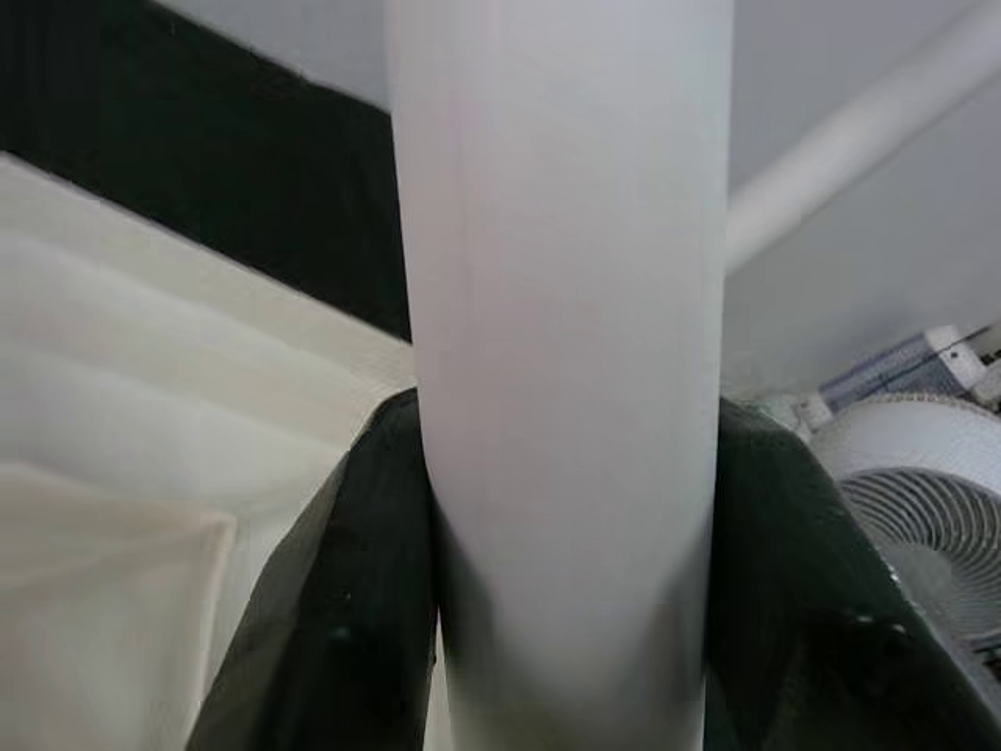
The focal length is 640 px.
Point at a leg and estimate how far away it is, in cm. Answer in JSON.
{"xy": [563, 391], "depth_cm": 6.0}
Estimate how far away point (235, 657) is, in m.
0.058
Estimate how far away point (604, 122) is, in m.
0.057
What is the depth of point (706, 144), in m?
0.061
